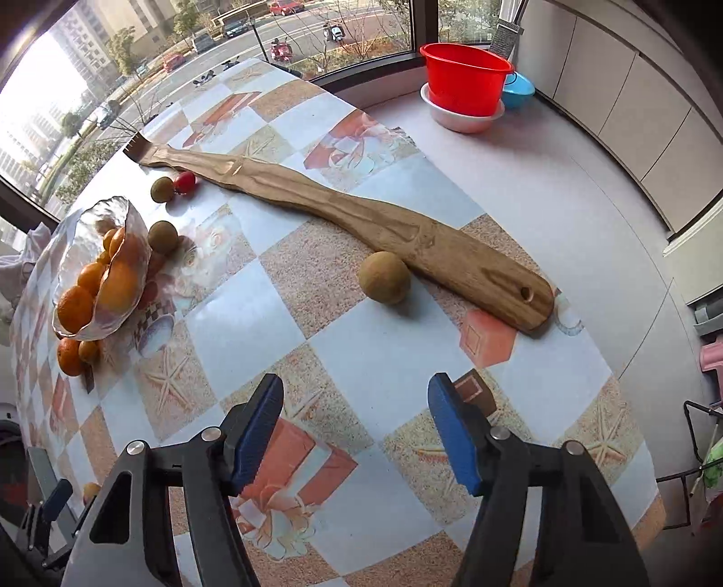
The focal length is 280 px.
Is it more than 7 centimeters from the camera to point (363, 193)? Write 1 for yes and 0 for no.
1
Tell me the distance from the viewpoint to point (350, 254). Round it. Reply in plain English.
Roughly 15 centimeters from the viewpoint.
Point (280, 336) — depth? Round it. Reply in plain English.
It's 15 centimeters away.
